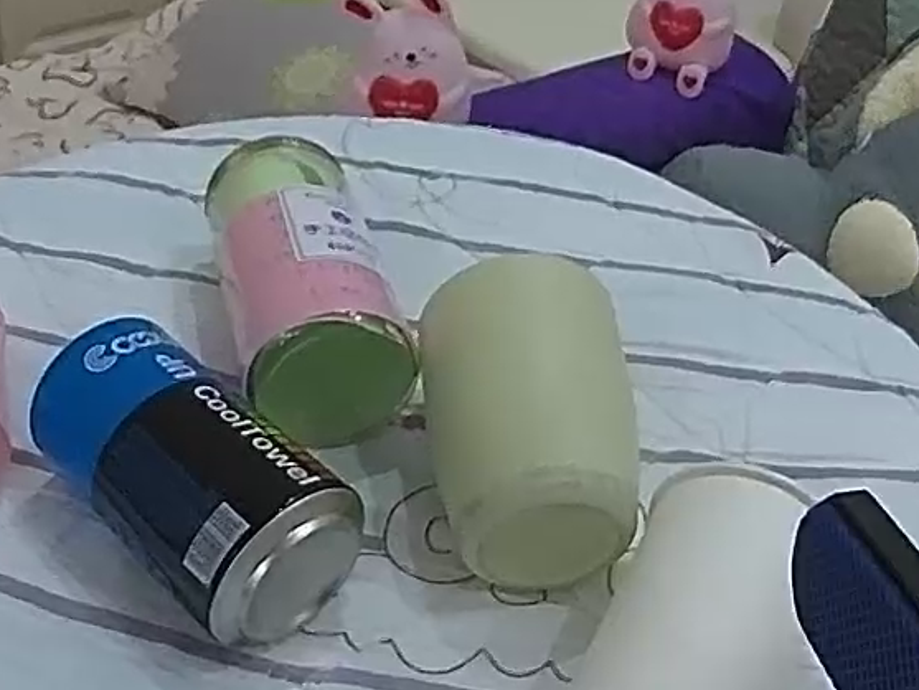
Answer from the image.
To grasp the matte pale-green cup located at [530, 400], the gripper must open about 2.8 inches.
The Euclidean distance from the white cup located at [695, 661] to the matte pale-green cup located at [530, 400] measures 4.2 inches.
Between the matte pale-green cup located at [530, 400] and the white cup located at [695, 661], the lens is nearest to the white cup.
